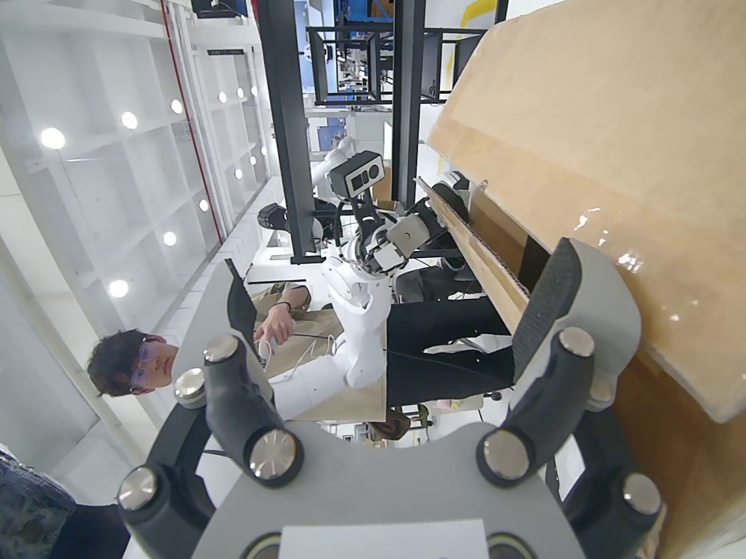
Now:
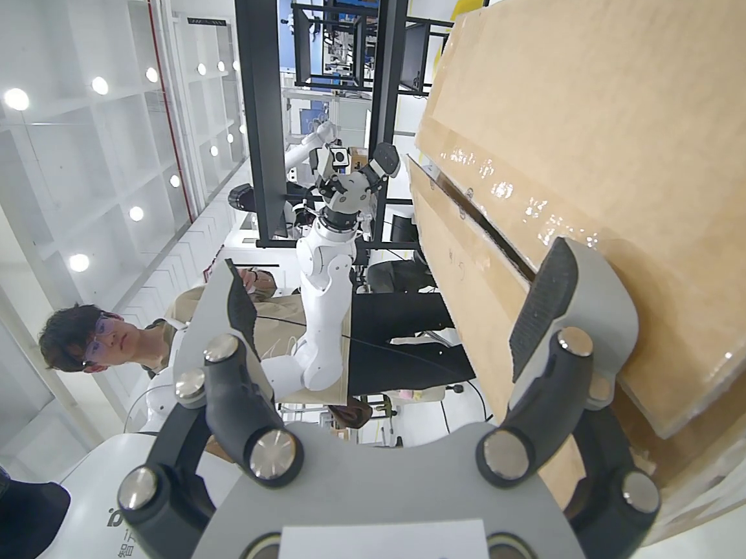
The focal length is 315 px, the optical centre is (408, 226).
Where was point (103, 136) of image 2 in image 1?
[135, 167]
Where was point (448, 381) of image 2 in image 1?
[488, 389]
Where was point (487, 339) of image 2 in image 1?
hidden
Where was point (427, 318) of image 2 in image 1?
[462, 325]
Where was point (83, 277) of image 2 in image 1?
[123, 303]
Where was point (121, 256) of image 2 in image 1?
[158, 280]
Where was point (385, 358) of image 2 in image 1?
[421, 368]
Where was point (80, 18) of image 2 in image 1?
[106, 57]
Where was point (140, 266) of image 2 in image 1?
[175, 289]
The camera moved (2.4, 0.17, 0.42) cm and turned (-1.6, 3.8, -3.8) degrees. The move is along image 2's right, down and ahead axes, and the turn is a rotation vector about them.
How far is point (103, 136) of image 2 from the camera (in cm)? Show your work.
In image 1: (135, 167)
Lens distortion: too large to triangulate
Estimated depth ≈ 350.3 cm
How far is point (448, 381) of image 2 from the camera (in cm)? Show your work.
In image 1: (488, 389)
Lens distortion: small
Corrected for the turn = (488, 389) rotated by (1.6, -3.8, 3.8) degrees = (455, 380)
Shift in x = 455 - 448 = 7 px, too small to triangulate
Estimated depth ≈ 96.9 cm
